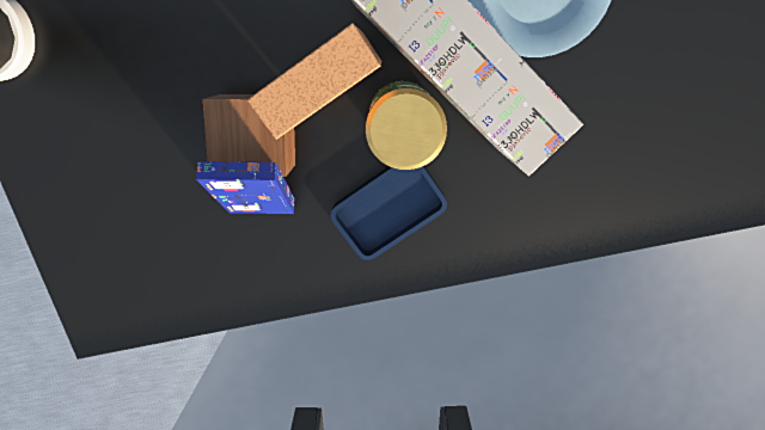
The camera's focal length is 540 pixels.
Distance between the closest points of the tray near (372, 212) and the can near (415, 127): 1 centimetre
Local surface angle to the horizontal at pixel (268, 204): 58 deg
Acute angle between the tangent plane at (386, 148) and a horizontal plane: 0 deg
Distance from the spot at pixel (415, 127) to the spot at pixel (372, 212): 16 centimetres
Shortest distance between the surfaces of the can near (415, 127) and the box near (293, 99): 2 centimetres
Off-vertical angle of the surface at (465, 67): 90 deg
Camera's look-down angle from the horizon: 73 deg
